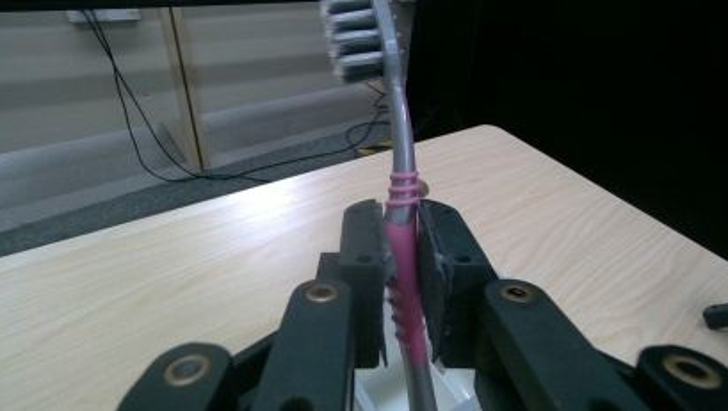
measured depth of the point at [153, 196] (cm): 139.1
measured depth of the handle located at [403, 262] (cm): 9.7
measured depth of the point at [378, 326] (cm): 7.8
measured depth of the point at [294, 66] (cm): 151.9
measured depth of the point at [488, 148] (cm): 59.8
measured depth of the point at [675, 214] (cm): 101.0
